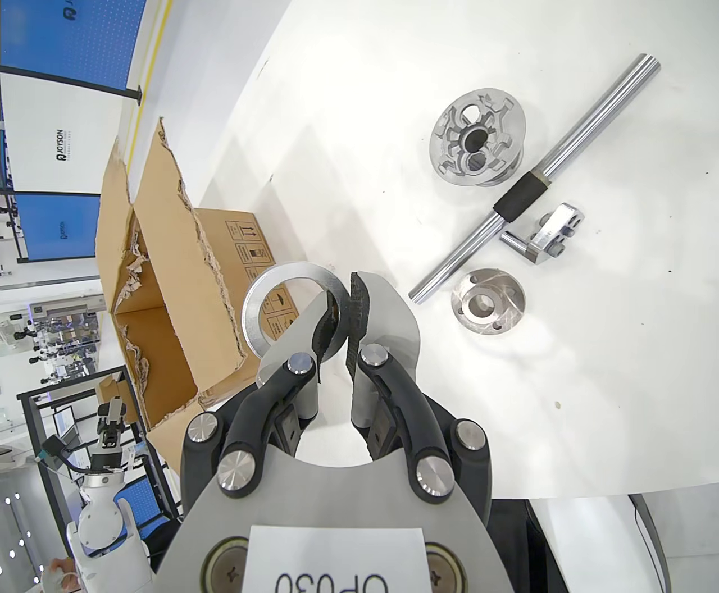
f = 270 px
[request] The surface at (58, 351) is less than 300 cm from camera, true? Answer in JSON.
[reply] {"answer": false}
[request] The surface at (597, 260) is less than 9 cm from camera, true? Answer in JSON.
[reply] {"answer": false}
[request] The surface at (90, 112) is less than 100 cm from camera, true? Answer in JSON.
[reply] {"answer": false}
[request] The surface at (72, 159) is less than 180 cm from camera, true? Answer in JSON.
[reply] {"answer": false}
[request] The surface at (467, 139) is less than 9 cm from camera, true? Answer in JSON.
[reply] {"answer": false}
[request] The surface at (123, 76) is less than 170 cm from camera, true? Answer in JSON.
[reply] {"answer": false}
